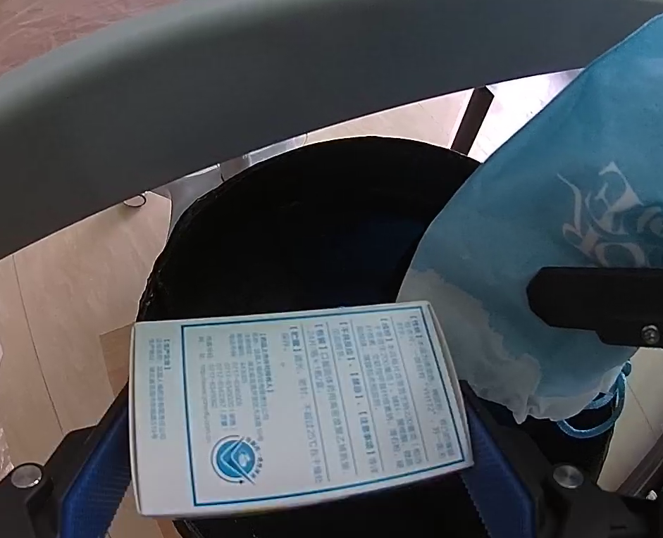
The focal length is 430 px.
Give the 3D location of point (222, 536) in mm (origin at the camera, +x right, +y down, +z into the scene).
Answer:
(-44, 113, 153)

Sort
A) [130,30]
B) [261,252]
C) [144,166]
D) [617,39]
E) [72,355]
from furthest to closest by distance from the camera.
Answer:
[72,355]
[261,252]
[617,39]
[144,166]
[130,30]

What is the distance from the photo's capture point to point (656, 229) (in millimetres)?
79

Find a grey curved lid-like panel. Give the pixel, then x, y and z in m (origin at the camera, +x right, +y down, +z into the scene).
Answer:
[264,96], at (-0.013, -0.035, 0.083)

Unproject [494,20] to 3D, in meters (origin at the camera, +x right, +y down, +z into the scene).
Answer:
(0.041, -0.061, 0.089)

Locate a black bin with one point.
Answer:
(172, 272)

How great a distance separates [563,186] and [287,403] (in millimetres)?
83

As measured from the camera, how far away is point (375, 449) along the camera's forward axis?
8.7 centimetres

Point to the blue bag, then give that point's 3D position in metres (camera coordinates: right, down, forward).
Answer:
(602, 215), at (0.064, -0.013, 0.088)

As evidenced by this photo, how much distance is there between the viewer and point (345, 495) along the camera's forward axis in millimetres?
81

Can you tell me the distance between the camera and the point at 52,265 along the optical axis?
91.0 centimetres

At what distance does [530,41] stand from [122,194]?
0.375 feet

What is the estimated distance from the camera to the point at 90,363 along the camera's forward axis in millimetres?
818

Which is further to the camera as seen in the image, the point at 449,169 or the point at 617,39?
the point at 449,169

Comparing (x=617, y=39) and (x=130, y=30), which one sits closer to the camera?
(x=130, y=30)

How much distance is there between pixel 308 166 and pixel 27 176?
163 mm

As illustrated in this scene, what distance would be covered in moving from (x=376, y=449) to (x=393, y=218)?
172 millimetres

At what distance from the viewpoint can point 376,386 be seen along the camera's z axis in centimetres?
9.6

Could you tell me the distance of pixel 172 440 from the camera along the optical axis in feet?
0.26

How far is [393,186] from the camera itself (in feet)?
0.78
